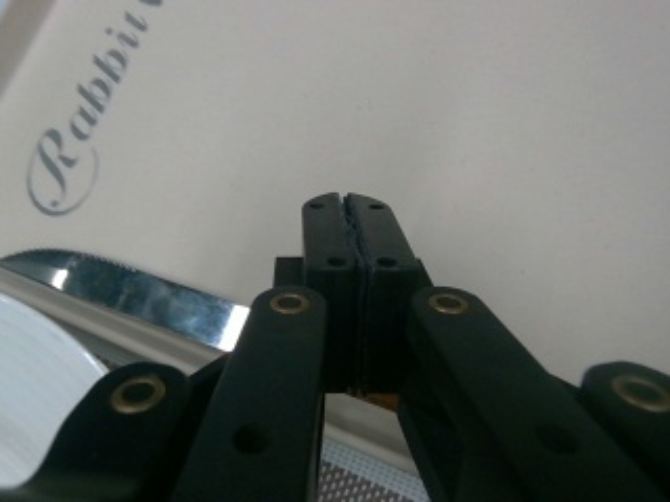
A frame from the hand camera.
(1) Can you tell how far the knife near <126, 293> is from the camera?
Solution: roughly 0.139 meters
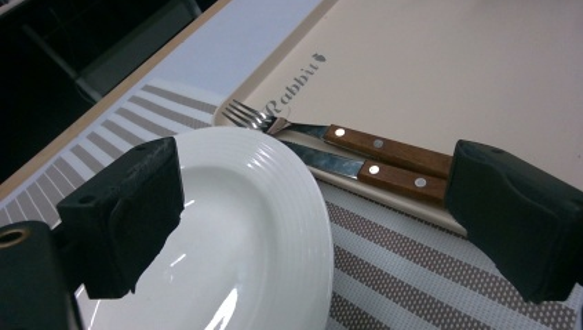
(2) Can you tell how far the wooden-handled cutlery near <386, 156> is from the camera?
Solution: roughly 0.180 meters
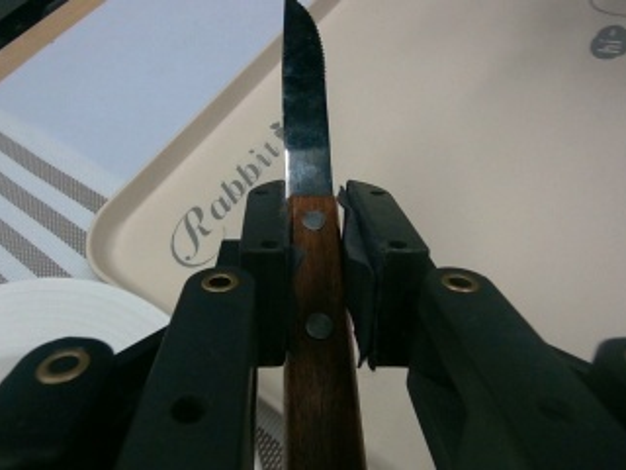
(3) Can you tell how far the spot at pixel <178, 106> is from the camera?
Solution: roughly 0.281 meters
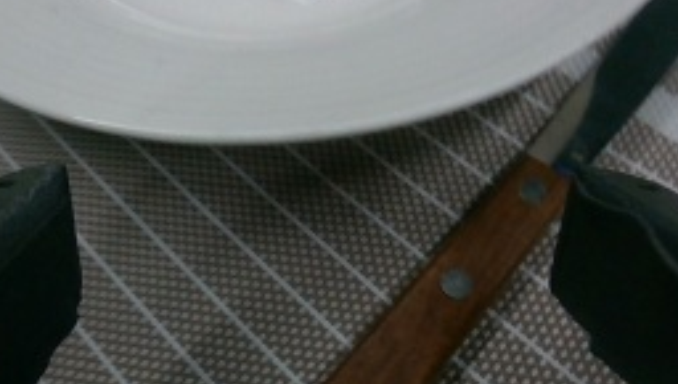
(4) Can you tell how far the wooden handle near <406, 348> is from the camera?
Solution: roughly 0.111 meters
